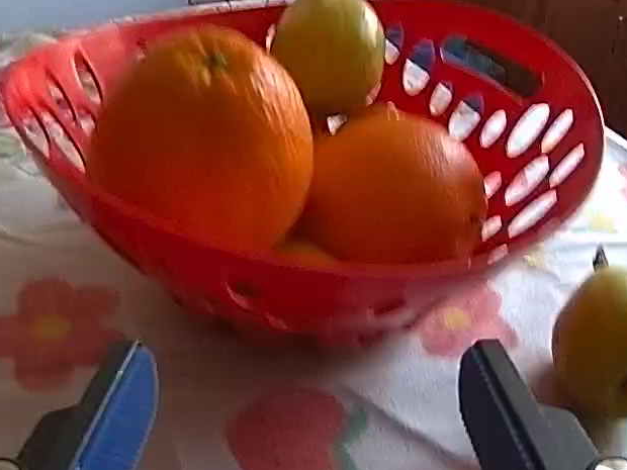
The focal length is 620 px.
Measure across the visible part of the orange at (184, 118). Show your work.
Real span ≈ 7.0 cm
Opposite edges: (117, 83), (308, 183)
Apparent span = √((308 − 117)² + (183 − 83)²) = 216 px
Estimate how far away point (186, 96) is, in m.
0.175
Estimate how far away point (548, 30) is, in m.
1.613
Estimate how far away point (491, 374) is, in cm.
10.3
